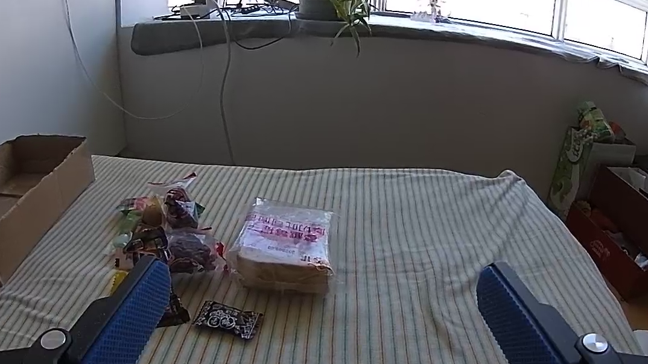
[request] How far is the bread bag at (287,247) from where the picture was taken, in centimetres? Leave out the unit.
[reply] 29.6
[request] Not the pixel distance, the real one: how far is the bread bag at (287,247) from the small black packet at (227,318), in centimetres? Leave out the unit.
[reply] 7.7
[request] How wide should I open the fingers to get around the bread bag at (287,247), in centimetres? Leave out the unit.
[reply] 7.9
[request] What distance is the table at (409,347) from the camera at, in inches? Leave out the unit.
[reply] 9.6
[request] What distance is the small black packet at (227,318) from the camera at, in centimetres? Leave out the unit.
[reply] 25.6
